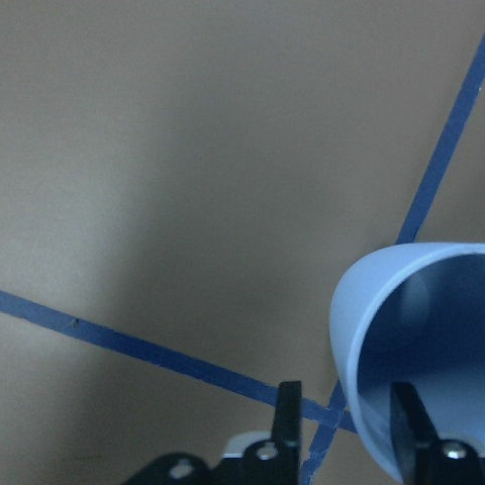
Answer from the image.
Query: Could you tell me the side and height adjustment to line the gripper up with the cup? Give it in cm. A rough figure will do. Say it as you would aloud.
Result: right: six centimetres and up: two centimetres
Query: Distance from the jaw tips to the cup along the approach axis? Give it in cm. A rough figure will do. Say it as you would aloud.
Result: five centimetres
